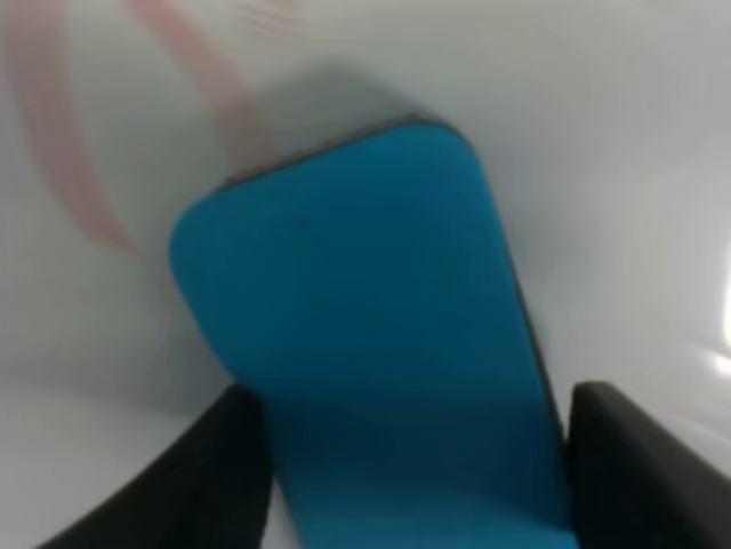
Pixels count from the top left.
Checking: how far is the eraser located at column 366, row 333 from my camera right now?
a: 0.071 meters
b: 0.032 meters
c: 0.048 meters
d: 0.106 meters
d: 0.106 meters
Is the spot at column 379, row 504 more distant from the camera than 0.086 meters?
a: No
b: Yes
b: Yes
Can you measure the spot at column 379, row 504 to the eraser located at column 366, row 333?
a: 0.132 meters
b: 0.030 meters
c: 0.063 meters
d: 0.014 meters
b: 0.030 meters
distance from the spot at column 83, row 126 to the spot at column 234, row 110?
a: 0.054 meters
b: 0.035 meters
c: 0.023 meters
c: 0.023 meters
